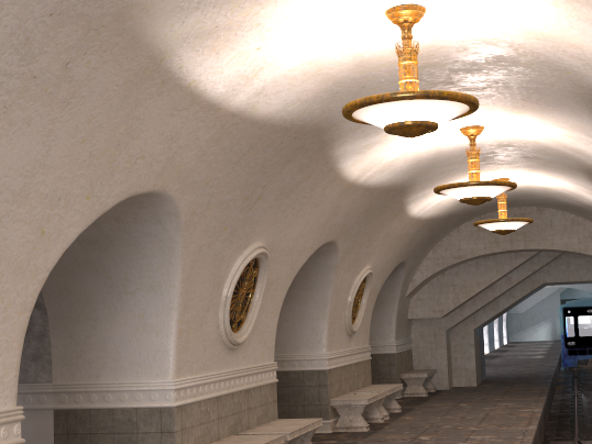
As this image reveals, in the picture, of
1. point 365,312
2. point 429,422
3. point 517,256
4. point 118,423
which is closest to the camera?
point 118,423

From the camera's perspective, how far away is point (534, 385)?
22.9 m

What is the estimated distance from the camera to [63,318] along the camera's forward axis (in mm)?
9780

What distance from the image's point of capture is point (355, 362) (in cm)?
1703

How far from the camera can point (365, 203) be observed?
13860 millimetres

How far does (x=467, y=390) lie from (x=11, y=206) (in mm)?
17267

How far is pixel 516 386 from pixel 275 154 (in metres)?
14.9

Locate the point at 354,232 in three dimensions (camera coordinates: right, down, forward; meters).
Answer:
(0.89, 0.16, 14.60)

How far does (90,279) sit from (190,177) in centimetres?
180

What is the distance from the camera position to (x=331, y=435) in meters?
14.7

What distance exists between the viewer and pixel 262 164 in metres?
9.59

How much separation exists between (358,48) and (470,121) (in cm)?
380

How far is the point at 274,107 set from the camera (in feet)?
28.1

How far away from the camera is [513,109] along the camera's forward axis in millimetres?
10657

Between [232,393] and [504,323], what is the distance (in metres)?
45.7

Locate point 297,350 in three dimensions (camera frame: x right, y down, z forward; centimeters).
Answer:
(3, 202, 1533)

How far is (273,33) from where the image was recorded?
23.4ft

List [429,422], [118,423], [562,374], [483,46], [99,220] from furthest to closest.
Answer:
[562,374] → [429,422] → [118,423] → [99,220] → [483,46]

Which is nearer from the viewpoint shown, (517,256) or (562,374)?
(517,256)

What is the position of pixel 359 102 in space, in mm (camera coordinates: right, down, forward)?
(447, -839, 6864)

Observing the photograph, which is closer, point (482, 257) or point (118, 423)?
point (118, 423)

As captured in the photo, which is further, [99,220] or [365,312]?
[365,312]

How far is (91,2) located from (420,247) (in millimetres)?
15171
